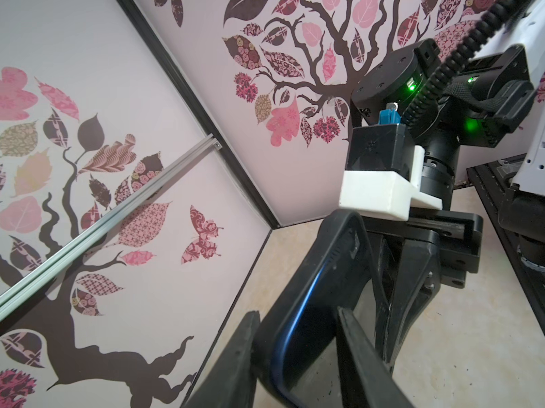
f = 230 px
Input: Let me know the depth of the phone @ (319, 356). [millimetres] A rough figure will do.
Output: Depth: 88 mm.
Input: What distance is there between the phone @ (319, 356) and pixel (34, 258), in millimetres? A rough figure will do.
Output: About 628 mm, straight-line.
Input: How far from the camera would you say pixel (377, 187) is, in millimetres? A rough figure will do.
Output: I'd say 113 mm.
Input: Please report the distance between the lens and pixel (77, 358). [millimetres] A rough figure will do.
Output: Looks like 523 mm.
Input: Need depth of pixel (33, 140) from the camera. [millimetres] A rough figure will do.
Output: Roughly 525 mm.
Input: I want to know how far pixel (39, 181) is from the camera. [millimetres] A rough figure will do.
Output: It's roughly 523 mm from the lens.
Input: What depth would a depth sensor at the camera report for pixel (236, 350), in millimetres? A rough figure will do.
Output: 72 mm from the camera.
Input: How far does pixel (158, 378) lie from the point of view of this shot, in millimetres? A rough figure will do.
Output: About 618 mm.
